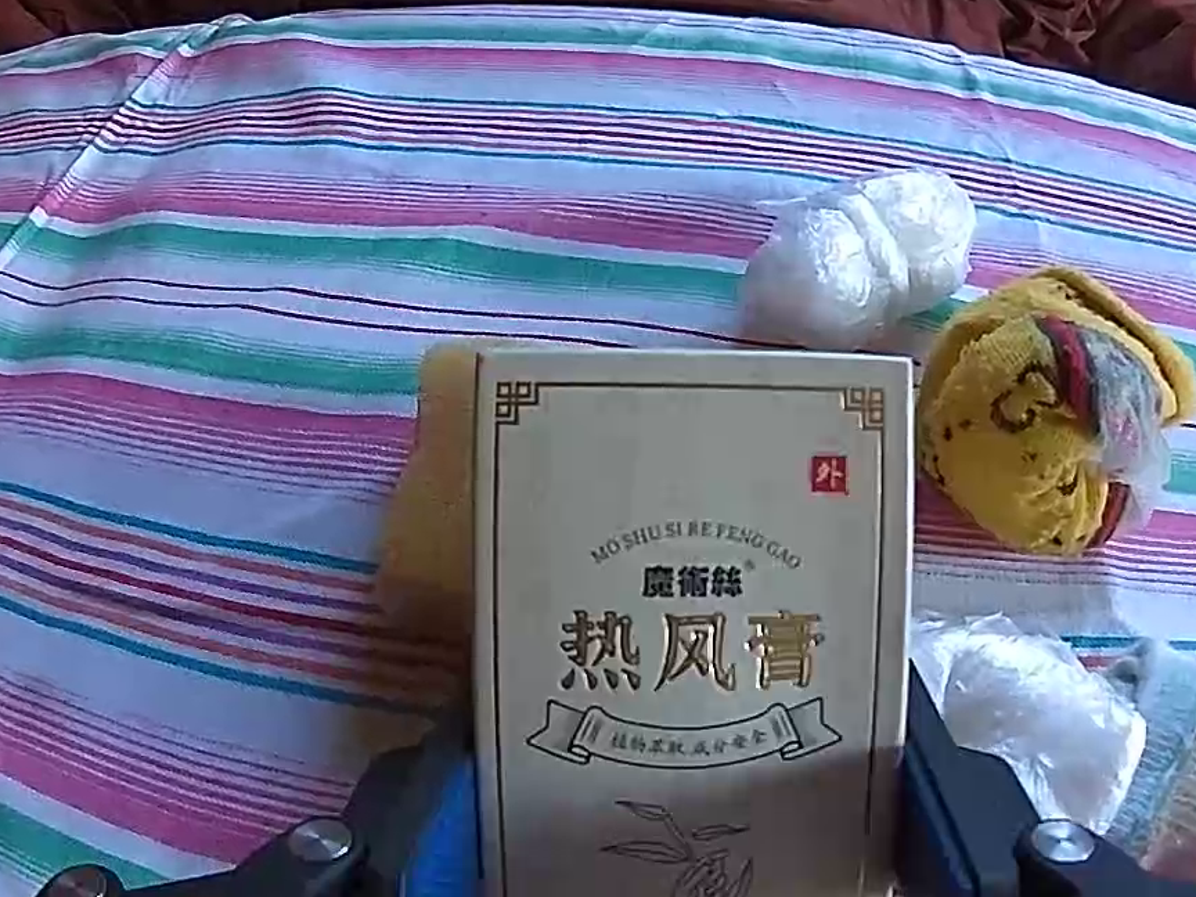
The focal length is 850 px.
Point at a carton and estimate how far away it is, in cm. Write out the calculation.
Pixel: (694, 703)
Edge pixels: (475, 711), (903, 714)
Size in pixels = sqrt((903 - 475)^2 + (714 - 711)^2) = 428 px
Physical size ≈ 4.9 cm
Distance = focal length * physical size / size in pixels = 850 * 4.9 / 428 = 9.7 cm
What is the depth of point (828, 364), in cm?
9.5
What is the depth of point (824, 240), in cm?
19.5
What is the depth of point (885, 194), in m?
0.20
